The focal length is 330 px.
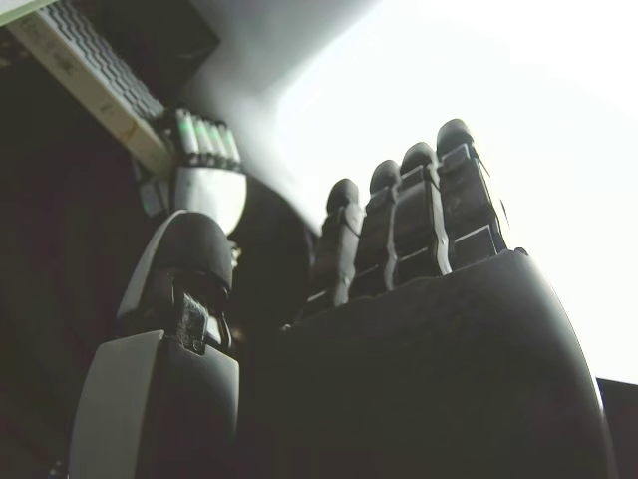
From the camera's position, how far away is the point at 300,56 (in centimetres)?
41.4

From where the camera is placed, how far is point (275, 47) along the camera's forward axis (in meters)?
0.42

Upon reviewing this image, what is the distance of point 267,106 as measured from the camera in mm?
496

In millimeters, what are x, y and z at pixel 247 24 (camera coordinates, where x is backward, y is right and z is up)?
(-412, -118, 291)

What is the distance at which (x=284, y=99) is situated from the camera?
1.551 ft

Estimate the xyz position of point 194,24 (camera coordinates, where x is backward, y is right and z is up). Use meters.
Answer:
(-0.413, -0.186, 0.293)

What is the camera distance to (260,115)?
515 mm

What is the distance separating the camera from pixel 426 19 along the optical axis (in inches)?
12.89

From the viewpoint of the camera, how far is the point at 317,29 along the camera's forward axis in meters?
0.38

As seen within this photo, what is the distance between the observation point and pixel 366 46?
372 mm

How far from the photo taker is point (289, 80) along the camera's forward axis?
1.465 ft
